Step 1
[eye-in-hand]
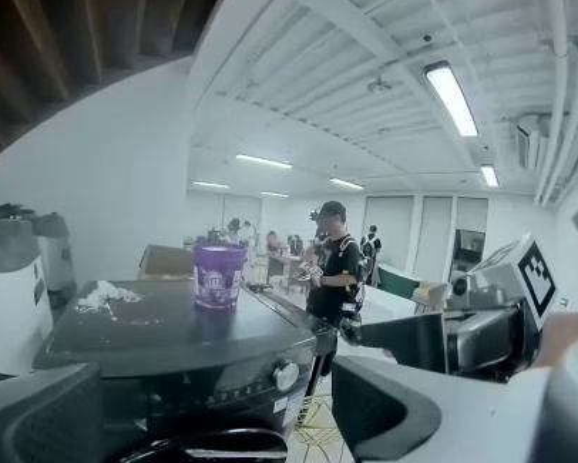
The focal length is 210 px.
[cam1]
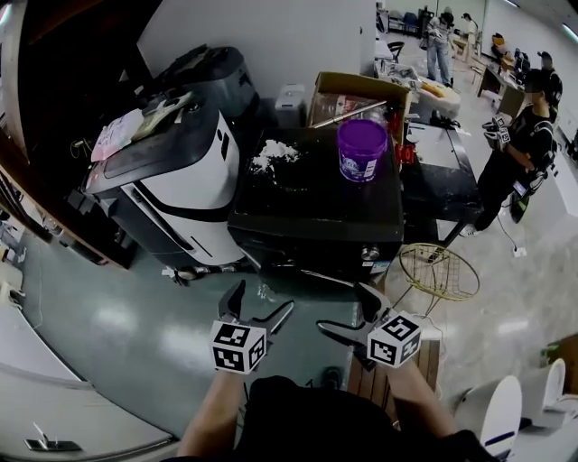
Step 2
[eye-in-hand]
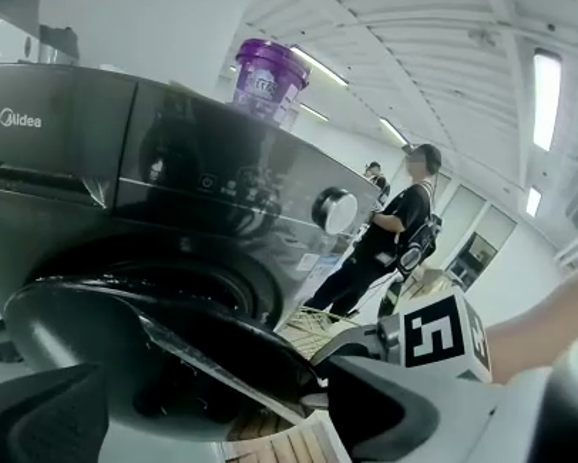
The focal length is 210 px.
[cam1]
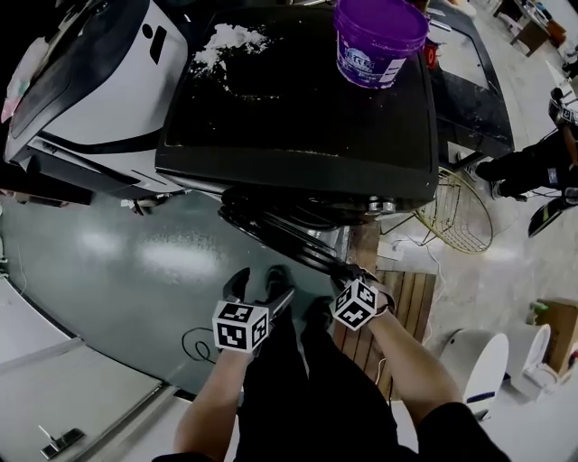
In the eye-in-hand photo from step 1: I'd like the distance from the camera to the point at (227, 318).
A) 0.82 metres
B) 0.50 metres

B

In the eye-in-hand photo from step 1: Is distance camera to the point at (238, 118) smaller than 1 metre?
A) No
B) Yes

A

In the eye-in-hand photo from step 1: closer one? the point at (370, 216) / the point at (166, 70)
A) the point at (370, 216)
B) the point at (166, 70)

B

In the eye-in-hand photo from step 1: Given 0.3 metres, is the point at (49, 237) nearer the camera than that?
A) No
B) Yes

A

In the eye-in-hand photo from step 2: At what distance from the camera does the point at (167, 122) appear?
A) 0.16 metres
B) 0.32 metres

A

